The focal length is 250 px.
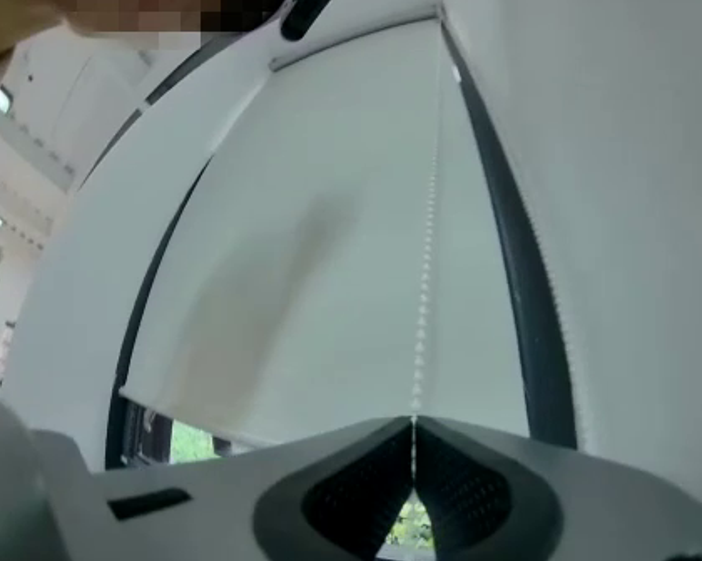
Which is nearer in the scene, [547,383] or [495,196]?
[547,383]

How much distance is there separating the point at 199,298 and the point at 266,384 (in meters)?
0.24

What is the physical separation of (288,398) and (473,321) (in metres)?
0.21

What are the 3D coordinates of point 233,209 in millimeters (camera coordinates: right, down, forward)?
(-233, -137, 489)

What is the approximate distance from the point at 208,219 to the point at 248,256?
0.708 ft

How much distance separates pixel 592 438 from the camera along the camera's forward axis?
0.11 metres

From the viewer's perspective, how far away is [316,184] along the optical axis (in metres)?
0.39

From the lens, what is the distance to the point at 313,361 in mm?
265

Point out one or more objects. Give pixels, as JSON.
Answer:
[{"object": "bead chain", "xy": [427, 271]}]

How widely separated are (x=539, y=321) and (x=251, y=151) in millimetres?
668

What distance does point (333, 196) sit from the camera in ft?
1.19

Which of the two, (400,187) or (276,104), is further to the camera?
(276,104)

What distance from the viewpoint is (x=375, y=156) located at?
1.190 ft

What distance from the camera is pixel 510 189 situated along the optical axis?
241 millimetres

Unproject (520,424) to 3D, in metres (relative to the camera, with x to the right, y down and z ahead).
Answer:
(0.122, 0.111, 0.144)

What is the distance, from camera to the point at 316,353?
26.7 cm

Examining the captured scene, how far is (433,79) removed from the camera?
0.42 m

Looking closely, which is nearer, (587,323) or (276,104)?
(587,323)
